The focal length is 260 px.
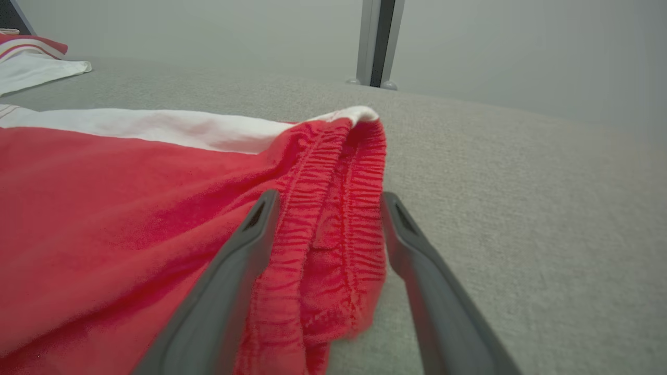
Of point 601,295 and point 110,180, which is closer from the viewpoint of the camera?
point 601,295

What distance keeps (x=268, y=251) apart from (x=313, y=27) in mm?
573

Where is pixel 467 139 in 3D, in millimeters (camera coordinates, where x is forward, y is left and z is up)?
(216, -115, 39)

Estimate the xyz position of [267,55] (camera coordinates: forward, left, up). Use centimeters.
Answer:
(60.3, 15.5, 30.7)

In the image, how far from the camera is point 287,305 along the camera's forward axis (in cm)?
9.1

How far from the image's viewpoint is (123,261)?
0.108 m

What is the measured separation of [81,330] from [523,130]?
1.089ft

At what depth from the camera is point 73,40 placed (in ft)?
2.307

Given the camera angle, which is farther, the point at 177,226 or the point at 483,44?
the point at 483,44

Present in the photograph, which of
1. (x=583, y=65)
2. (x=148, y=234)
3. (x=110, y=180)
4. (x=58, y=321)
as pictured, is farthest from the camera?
(x=583, y=65)

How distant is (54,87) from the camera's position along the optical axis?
0.900 ft

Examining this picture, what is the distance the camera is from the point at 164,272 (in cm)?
10.4

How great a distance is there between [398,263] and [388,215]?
1.8 centimetres

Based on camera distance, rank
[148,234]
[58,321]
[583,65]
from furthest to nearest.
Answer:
1. [583,65]
2. [148,234]
3. [58,321]

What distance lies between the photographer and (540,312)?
0.115 m

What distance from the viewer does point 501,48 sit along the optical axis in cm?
48.1

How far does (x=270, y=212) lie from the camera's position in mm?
92

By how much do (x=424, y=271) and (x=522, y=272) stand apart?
0.311 ft

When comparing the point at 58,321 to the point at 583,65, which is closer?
the point at 58,321

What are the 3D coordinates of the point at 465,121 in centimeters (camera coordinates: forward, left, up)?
(24.2, -12.7, 6.1)

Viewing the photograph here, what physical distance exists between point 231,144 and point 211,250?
0.076m

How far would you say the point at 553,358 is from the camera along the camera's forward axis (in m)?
0.102

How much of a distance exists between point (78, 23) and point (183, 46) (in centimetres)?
33.4
